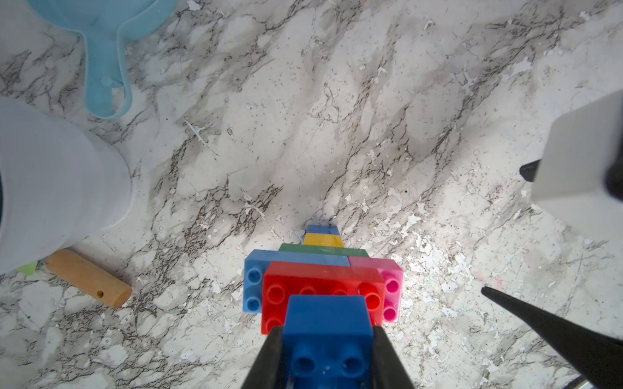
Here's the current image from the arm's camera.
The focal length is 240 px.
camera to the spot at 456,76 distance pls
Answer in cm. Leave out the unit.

24.4

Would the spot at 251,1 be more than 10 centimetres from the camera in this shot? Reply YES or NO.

YES

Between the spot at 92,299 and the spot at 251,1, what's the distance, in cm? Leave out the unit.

34.3

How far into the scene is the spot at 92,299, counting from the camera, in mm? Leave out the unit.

270

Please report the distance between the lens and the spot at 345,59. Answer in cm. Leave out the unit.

24.6

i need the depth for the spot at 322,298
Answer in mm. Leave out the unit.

85

